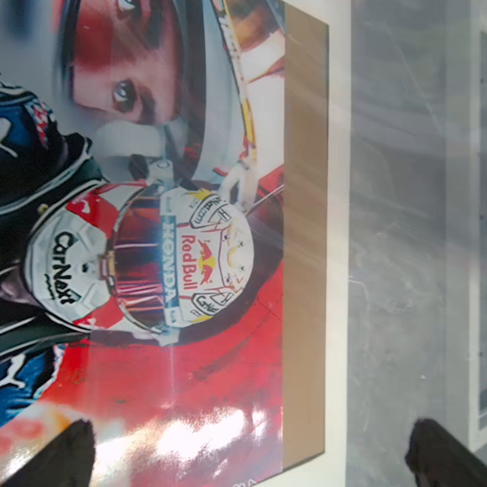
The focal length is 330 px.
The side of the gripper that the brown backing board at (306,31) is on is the right.
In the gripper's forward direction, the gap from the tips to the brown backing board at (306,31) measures 8.5 inches.
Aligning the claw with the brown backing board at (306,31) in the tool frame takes 1.5 inches right and 4.6 inches up.
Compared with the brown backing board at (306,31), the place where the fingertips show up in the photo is lower.
